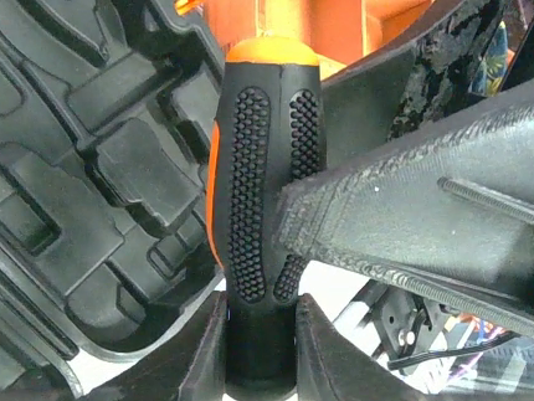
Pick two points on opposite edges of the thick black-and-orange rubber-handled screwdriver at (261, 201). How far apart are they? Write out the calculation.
True size: about 9.0 cm
Opposite edges: (237, 399), (282, 38)
Apparent size = sqrt((282 - 237)^2 + (399 - 38)^2) = 364 px
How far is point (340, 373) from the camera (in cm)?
8.5
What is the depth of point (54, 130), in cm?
21.0
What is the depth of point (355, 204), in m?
0.093
